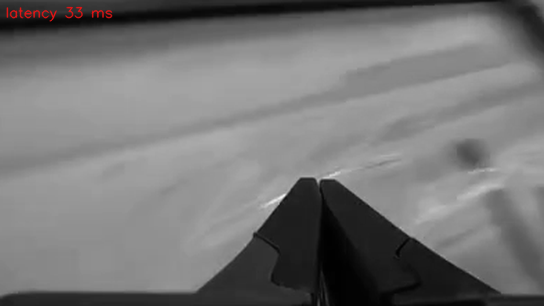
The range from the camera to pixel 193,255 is 25cm.
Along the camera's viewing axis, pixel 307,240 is 7cm out.
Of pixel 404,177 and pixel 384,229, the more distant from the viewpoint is pixel 404,177.
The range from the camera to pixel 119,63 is 30cm.
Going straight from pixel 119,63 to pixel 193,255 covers 14cm.
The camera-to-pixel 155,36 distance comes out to 32cm.
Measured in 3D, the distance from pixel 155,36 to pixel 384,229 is 28cm.
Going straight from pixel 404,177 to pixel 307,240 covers 28cm.
